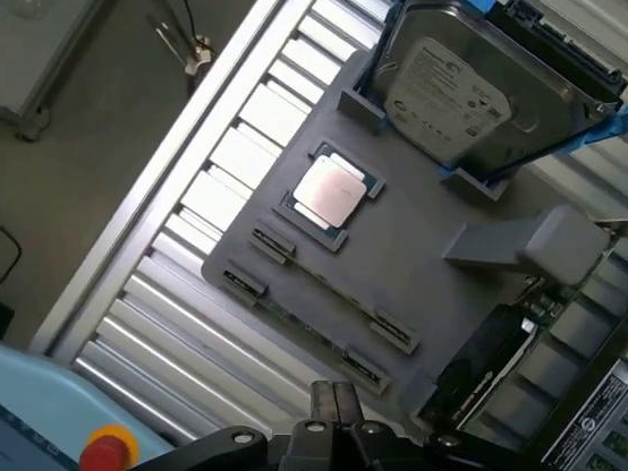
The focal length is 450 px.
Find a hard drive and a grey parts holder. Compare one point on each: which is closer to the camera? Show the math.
Hard drive: pixel (483, 90), depth ≈ 21.6 cm
Grey parts holder: pixel (367, 293), depth ≈ 33.6 cm
Comparison: 21.6 < 33.6
Answer: hard drive
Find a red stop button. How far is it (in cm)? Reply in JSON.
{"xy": [105, 457], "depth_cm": 28.9}
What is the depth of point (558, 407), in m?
0.327
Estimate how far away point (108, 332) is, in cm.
34.8
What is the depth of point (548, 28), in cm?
18.0
